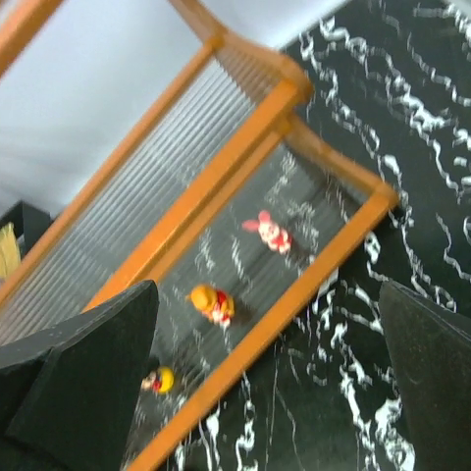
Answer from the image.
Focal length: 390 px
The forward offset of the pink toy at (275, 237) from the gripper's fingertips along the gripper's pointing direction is 0.161 metres.
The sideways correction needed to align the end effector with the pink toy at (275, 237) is 0.006 metres to the right.
